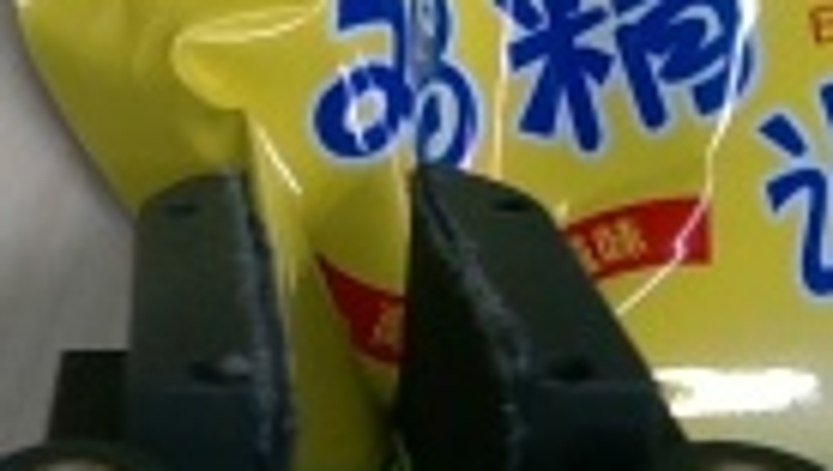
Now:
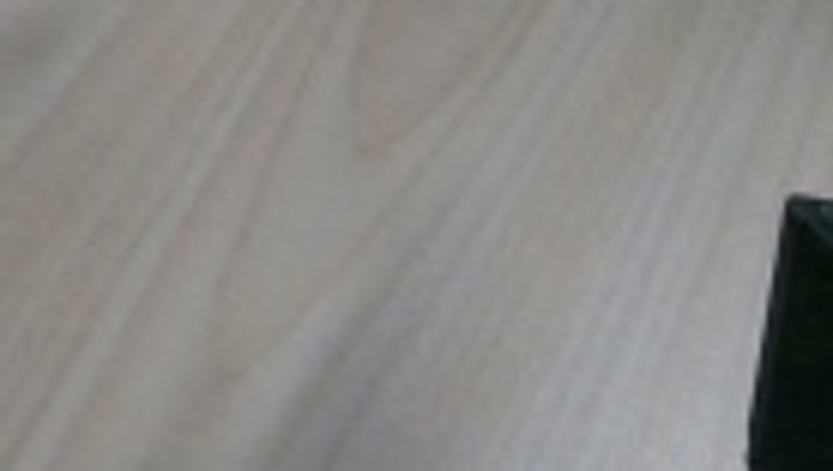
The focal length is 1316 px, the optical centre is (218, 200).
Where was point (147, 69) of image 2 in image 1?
out of view
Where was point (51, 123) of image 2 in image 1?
out of view
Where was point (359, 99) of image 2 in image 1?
out of view
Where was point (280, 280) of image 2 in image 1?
out of view
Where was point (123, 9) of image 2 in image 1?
out of view
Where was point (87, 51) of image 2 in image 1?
out of view
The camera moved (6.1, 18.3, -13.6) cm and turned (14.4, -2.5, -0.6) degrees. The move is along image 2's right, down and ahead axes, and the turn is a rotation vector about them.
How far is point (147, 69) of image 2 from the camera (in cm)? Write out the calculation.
Match in image 1: out of view, so can't triangulate
Depth ≈ 18.0 cm
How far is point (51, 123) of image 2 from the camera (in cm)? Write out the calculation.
Match in image 1: out of view, so can't triangulate
Depth ≈ 17.2 cm
